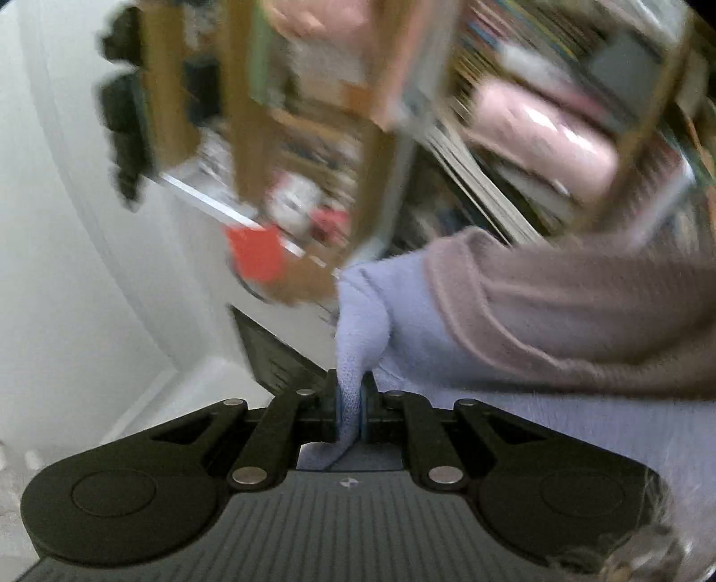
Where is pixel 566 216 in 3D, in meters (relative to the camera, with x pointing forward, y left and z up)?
(0.327, -0.262, 0.097)

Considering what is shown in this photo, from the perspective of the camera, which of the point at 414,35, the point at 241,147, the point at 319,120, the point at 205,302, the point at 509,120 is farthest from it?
the point at 205,302

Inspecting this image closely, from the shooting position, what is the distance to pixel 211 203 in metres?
0.74

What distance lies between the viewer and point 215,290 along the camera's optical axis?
1.93 meters

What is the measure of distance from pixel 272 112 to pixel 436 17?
14.83 inches

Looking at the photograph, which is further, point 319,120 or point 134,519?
point 319,120

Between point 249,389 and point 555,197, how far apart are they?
262.1 centimetres

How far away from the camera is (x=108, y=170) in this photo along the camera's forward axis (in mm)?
1117

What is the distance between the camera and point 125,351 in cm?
172.7

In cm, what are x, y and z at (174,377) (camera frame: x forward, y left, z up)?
(224.8, 129.8, -59.7)

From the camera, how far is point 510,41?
0.768 feet

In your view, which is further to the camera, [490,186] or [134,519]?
[490,186]

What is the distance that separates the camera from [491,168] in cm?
35.0

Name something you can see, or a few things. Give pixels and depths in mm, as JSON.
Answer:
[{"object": "pink bag", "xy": [537, 134], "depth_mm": 260}, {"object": "white wall", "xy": [67, 223], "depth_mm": 1081}]

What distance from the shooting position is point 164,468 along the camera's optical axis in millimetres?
52

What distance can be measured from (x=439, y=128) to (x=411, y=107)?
0.04 metres

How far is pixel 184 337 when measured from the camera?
85.59 inches

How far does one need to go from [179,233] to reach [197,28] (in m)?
1.42
